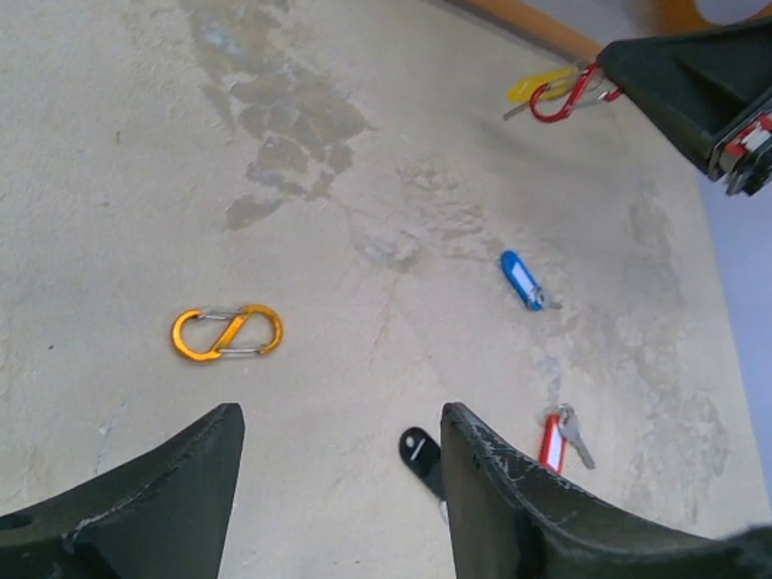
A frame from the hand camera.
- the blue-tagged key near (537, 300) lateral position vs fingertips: right: 12.4 centimetres
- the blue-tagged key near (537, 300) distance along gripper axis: 19.3 centimetres
